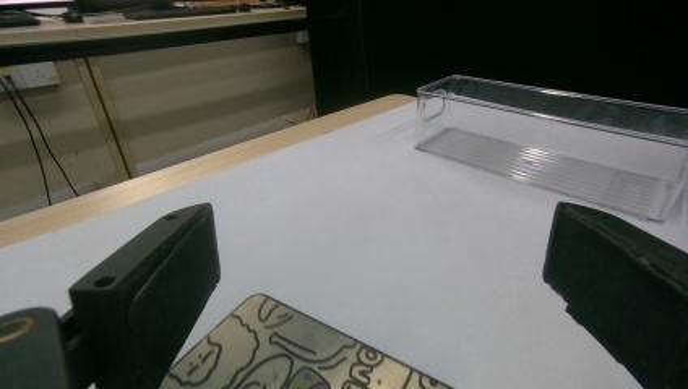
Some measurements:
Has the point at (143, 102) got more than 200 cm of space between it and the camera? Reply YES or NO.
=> NO
